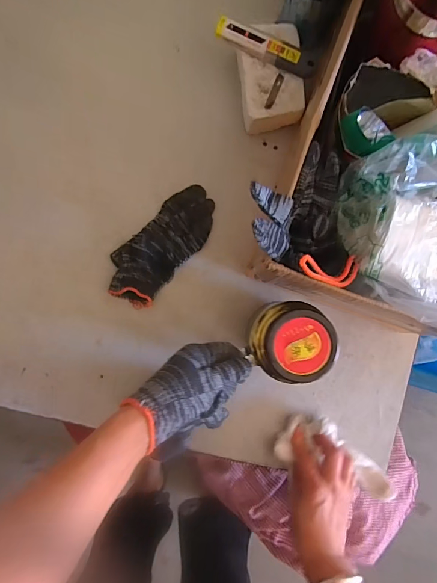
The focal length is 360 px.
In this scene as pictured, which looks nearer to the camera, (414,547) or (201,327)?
(201,327)

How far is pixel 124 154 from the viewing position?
485mm

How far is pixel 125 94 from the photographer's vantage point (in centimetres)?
48.6

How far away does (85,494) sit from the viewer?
280 mm

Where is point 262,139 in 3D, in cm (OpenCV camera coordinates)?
(5.9, -20.2, 49.0)

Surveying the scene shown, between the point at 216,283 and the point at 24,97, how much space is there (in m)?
0.333

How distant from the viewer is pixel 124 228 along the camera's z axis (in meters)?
0.487

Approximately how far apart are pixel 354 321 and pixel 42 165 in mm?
460

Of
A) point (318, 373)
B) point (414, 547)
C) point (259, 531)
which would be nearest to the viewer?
point (318, 373)

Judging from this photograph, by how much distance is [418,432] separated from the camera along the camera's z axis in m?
1.028

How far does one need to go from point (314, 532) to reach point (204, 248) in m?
0.366

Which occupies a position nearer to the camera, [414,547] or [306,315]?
[306,315]

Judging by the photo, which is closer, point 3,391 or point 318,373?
point 318,373

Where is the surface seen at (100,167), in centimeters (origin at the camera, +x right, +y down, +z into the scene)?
(-15.3, -16.0, 48.3)

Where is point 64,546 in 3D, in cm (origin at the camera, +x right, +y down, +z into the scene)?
(-11.3, 18.8, 26.2)

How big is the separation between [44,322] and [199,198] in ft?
0.852

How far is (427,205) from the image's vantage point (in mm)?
291

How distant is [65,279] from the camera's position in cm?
48.3

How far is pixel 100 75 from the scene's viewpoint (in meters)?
0.484

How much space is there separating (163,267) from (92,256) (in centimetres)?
9.5

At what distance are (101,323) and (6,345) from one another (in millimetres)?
124

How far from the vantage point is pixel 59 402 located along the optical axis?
0.475 meters

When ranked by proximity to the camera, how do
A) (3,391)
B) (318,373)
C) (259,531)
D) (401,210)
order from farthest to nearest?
(259,531), (3,391), (318,373), (401,210)
